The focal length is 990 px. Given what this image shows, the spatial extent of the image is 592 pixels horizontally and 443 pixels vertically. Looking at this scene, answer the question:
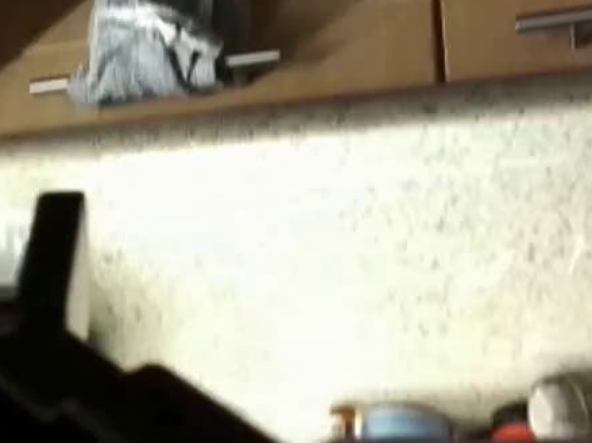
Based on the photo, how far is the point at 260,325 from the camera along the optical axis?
88.4 centimetres

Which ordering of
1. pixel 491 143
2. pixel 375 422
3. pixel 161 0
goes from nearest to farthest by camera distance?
pixel 491 143, pixel 161 0, pixel 375 422

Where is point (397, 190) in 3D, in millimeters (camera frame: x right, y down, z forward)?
(73, -24, 749)

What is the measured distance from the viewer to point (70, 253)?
0.13 metres

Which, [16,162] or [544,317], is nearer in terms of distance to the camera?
[16,162]

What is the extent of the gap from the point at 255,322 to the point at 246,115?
216 millimetres

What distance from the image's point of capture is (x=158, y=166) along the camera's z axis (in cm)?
75.2

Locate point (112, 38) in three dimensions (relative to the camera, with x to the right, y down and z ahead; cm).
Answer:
(-15.1, -15.1, 79.4)

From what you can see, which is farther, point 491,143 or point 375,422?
point 375,422

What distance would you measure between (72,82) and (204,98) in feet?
0.42

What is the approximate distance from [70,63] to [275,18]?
0.19 metres

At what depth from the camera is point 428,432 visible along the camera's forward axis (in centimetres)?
95.0

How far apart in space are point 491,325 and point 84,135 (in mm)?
370

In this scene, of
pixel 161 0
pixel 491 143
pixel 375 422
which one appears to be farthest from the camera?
pixel 375 422

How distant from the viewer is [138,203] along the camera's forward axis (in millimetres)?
783

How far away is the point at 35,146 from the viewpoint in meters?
0.78

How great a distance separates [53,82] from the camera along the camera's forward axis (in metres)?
0.84

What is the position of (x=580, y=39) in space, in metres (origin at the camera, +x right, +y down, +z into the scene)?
(0.200, -0.131, 0.726)

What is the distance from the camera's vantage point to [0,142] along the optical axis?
2.609 ft

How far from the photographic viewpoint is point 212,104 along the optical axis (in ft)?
2.53

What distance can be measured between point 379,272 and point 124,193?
215 millimetres

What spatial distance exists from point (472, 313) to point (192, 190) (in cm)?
25.5
